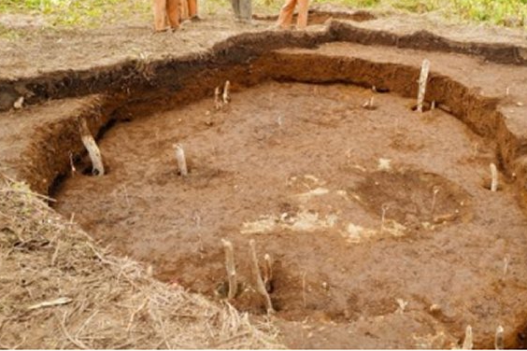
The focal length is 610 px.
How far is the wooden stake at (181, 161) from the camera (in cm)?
571.9
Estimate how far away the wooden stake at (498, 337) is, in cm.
352.1
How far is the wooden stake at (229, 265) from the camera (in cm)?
388.5
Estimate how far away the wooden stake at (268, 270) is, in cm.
416.0
